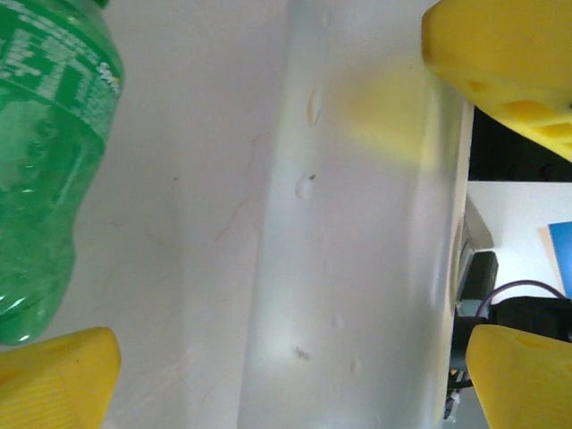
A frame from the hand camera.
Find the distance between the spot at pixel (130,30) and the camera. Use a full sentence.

From where the picture was taken, the spot at pixel (130,30) is about 19.9 centimeters away.

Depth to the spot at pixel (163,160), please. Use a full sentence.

The z-distance from the camera to the spot at pixel (163,160) is 20.2 centimeters.

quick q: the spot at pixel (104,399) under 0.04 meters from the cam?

No

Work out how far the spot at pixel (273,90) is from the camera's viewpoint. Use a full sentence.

The spot at pixel (273,90) sits 28.9 centimeters from the camera.

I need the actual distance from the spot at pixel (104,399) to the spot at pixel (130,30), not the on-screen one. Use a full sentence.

The segment joining the spot at pixel (104,399) and the spot at pixel (130,30) has a length of 19.3 centimeters.

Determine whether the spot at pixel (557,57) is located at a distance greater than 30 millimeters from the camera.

Yes

